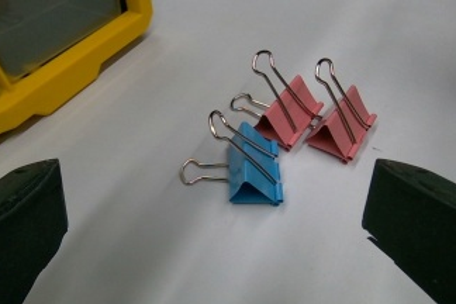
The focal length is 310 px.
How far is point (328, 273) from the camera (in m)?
0.139
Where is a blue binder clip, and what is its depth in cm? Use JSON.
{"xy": [255, 179], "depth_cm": 15.4}
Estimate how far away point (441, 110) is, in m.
0.200
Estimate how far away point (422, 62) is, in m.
0.233
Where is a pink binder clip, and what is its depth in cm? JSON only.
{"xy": [338, 134], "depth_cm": 17.2}
